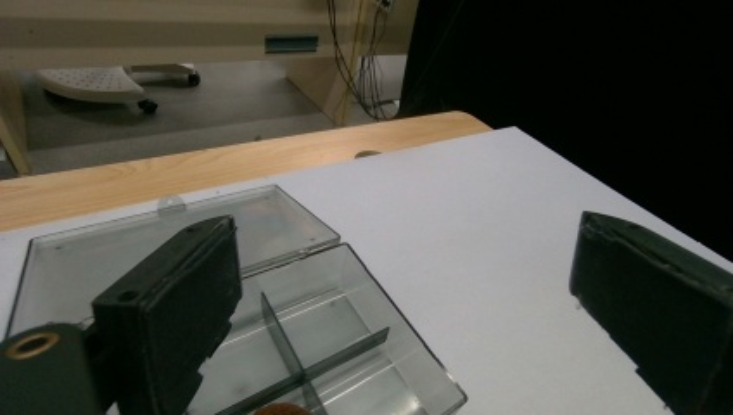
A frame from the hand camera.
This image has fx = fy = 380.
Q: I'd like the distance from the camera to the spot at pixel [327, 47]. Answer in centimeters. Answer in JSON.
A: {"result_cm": 151.6}
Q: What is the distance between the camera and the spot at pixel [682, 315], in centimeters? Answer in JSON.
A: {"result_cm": 6.4}
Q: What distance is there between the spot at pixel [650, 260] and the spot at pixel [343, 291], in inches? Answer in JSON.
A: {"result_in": 8.9}
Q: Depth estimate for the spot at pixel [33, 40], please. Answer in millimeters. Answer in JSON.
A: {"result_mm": 1029}
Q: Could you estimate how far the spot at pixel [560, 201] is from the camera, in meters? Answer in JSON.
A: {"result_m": 0.432}
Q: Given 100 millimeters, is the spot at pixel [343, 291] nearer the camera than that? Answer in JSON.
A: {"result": false}
